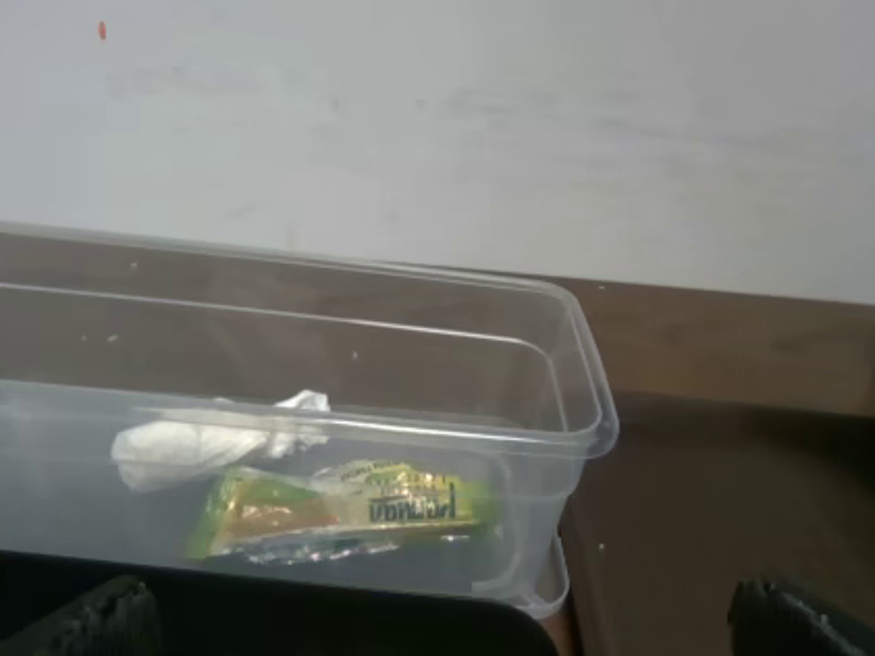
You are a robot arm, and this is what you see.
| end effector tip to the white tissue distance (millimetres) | 185 |
